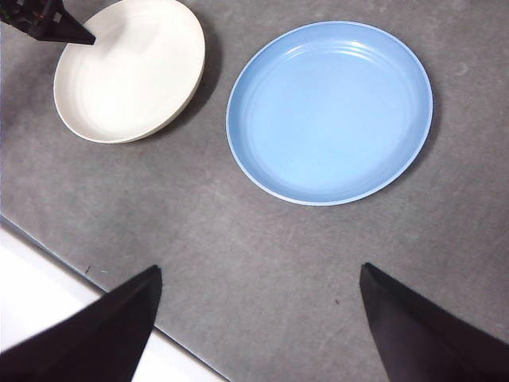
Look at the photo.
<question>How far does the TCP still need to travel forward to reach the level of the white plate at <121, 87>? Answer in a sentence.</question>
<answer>Projected onto the approach axis, the distance from the fingertips to the white plate at <121, 87> comes to 36.1 cm.</answer>
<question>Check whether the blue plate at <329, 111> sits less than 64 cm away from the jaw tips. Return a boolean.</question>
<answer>true</answer>
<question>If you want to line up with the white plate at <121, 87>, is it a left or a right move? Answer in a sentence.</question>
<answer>To center on the white plate at <121, 87>, the arm must translate left.</answer>
